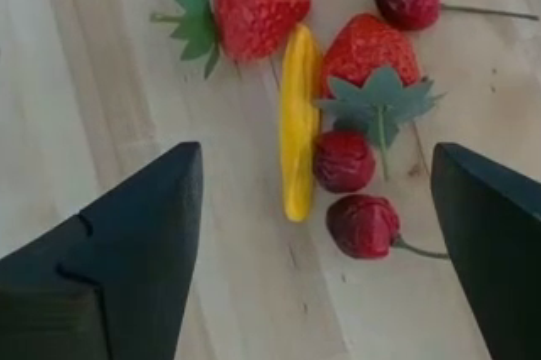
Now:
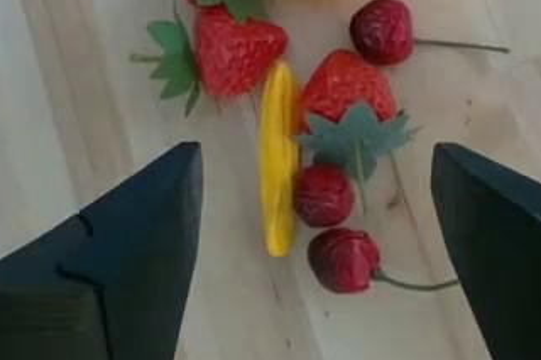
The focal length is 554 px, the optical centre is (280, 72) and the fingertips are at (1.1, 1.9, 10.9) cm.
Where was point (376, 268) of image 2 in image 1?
[395, 234]
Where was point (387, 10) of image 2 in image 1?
out of view
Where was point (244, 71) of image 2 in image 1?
[265, 33]
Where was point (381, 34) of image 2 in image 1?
out of view
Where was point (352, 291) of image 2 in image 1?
[371, 257]
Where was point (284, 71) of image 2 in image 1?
[306, 35]
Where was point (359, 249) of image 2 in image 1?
[379, 215]
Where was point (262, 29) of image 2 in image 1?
out of view
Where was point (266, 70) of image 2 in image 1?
[288, 32]
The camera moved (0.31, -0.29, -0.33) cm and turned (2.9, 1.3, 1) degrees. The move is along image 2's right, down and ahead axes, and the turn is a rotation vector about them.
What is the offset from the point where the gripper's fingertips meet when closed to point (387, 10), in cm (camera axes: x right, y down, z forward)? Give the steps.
Match in image 1: out of view, so can't triangulate
Depth ≈ 18.8 cm
Right of the camera = (x - centre x) * depth / focal length = (387 - 280) * 18.8 / 554 = 3.6 cm
Down from the camera = (y - centre y) * depth / focal length = (10 - 72) * 18.8 / 554 = -2.1 cm
From the fingertips = (right, down, depth) - fingertips = (3.6, -2.1, 18.8) - (1.1, 1.9, 10.9) = (2.5, -4.0, 7.9) cm
Between the fingers? no
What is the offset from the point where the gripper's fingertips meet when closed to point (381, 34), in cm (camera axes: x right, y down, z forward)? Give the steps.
Match in image 1: out of view, so can't triangulate
Depth ≈ 18.7 cm
Right of the camera = (x - centre x) * depth / focal length = (381 - 280) * 18.7 / 554 = 3.4 cm
Down from the camera = (y - centre y) * depth / focal length = (34 - 72) * 18.7 / 554 = -1.3 cm
From the fingertips = (right, down, depth) - fingertips = (3.4, -1.3, 18.7) - (1.1, 1.9, 10.9) = (2.3, -3.2, 7.8) cm
Between the fingers? no
